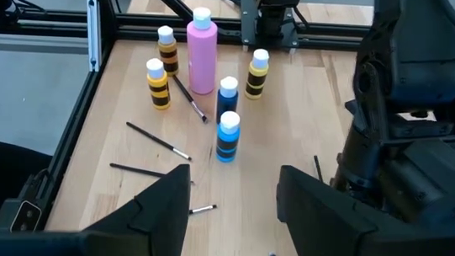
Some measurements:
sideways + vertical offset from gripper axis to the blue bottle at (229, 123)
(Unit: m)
Right: 0.012 metres and down: 0.070 metres.
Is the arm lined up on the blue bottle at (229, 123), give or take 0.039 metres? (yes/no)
No.
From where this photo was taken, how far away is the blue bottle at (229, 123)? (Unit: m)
Approx. 0.381 metres.
